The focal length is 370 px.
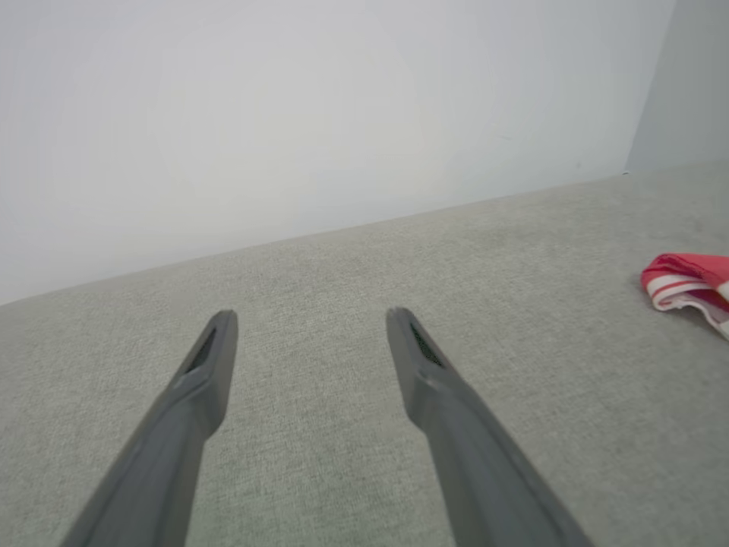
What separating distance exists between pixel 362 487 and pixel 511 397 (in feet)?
0.283

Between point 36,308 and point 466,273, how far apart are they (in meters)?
0.388

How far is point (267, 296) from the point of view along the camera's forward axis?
0.283 m

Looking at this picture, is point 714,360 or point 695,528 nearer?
point 695,528

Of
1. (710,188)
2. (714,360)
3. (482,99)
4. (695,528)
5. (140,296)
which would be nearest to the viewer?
(695,528)

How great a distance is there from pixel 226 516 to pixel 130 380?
11.5 centimetres

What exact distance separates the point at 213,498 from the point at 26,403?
0.157 m

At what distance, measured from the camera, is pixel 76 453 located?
181 millimetres

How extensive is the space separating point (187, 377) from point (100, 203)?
47.9 cm

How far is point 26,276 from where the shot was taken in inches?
17.39

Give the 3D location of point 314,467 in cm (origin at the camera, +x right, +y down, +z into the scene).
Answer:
(-2.3, 8.9, 17.2)

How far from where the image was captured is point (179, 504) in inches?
2.43

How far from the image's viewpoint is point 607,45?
1.901 feet

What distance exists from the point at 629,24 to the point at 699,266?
53.7cm

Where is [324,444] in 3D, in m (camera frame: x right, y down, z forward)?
(-0.020, 0.082, 0.181)

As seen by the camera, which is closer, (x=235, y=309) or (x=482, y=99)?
(x=235, y=309)

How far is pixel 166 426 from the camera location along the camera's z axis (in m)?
0.064

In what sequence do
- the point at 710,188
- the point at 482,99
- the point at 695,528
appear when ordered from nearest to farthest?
the point at 695,528 → the point at 710,188 → the point at 482,99

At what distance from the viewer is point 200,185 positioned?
0.467 metres

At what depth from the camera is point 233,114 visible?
439mm

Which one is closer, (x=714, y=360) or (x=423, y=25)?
(x=714, y=360)

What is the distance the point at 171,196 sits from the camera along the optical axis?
0.460 metres

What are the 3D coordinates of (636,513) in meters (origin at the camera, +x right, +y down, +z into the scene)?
(0.105, 0.094, 0.158)
